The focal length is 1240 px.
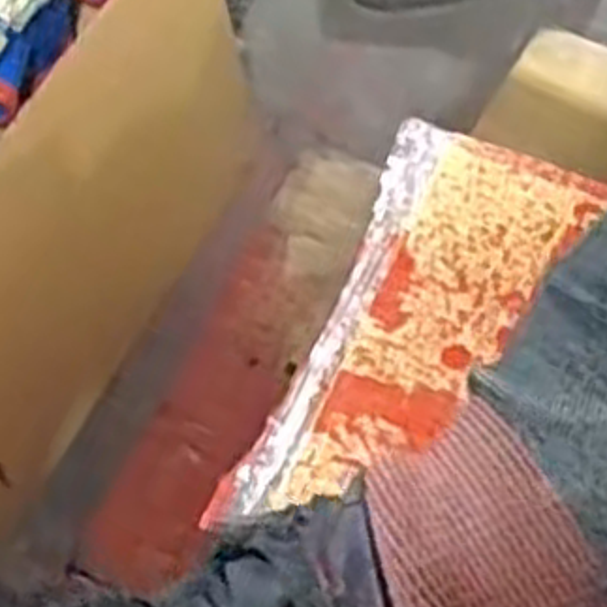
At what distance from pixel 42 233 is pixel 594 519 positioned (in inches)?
21.94

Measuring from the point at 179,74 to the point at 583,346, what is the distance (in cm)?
60.9

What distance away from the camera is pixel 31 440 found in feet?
2.63

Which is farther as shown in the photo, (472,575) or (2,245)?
(2,245)

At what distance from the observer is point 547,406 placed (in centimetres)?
23.2

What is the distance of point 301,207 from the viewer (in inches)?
36.47

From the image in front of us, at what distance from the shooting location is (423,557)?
23.2 centimetres

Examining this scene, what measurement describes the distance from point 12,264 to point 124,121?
11.9cm

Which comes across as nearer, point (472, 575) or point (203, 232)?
point (472, 575)

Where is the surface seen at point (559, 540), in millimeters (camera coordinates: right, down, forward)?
(46, 42, 223)

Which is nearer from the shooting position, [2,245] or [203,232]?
[2,245]

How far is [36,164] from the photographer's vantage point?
70.5 cm

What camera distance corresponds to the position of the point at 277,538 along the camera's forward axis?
246 mm

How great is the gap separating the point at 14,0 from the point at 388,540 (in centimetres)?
49.4

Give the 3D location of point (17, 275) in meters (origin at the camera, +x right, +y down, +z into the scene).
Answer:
(-0.166, -0.017, 0.726)

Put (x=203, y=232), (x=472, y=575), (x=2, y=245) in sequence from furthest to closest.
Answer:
(x=203, y=232) > (x=2, y=245) > (x=472, y=575)

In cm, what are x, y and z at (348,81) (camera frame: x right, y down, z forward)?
(3.7, -18.3, 102.1)

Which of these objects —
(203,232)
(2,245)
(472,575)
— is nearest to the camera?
(472,575)

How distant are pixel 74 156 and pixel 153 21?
99 mm

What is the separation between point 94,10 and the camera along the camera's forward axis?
0.71 metres

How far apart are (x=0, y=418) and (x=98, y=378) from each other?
0.10 metres

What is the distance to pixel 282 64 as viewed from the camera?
1023mm

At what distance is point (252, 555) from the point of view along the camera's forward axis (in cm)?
24.7
